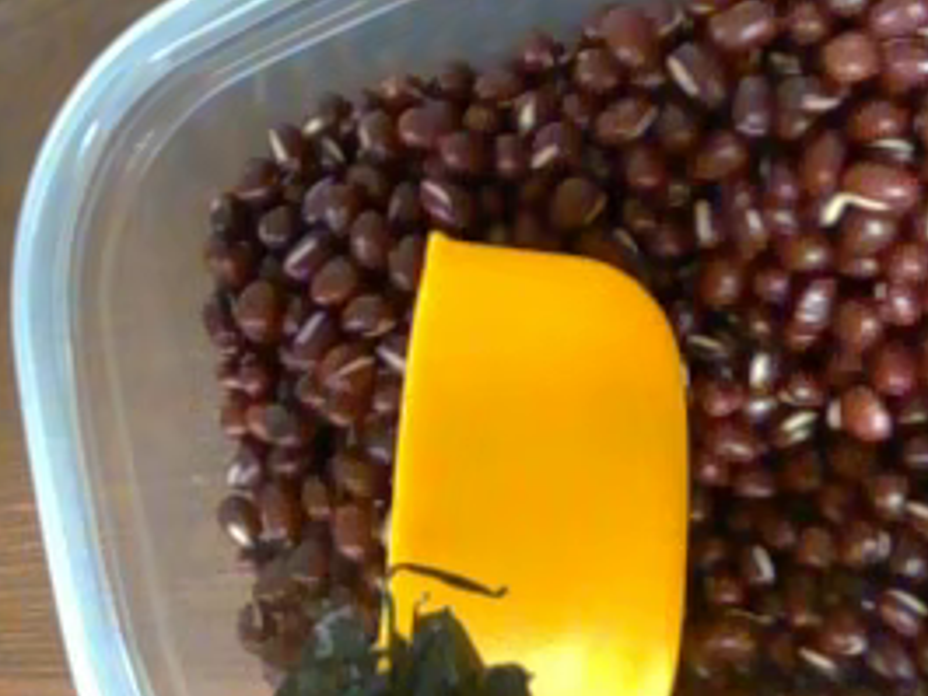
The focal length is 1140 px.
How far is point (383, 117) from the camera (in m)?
0.154
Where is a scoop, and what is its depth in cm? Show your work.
Pixel: (541, 428)
Opposite edges: (392, 501), (685, 526)
Apparent size = √((685 - 392)² + (526 - 501)²) = 294 px
True size ≈ 3.4 cm
Depth = focal length × true size / apparent size = 1140 × 3.4 / 294 = 13.2 cm
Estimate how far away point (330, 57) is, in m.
0.147
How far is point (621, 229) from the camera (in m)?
0.144
